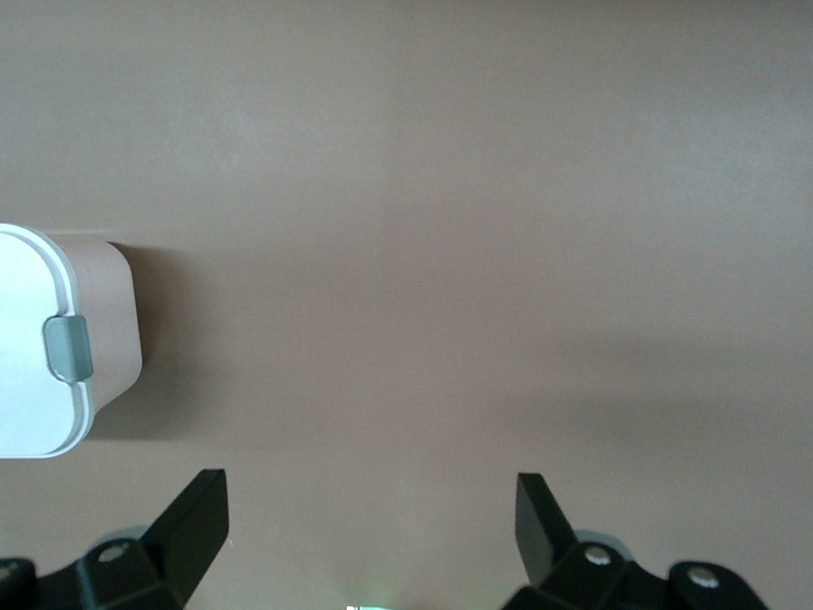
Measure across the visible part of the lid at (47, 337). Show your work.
True size ≈ 22.0 cm
Edge pixels: (47, 238), (47, 456)
Size in pixels = 456 − 238 = 218 px
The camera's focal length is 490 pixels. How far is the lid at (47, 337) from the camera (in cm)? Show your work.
Distance from the camera = focal length × true size / size in pixels = 490 × 22.0 / 218 = 49.4 cm
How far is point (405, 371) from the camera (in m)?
0.61
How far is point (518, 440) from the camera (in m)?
0.62
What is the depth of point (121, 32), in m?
0.56
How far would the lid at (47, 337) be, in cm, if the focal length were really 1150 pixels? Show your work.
Distance from the camera = focal length × true size / size in pixels = 1150 × 22.0 / 218 = 116.1 cm
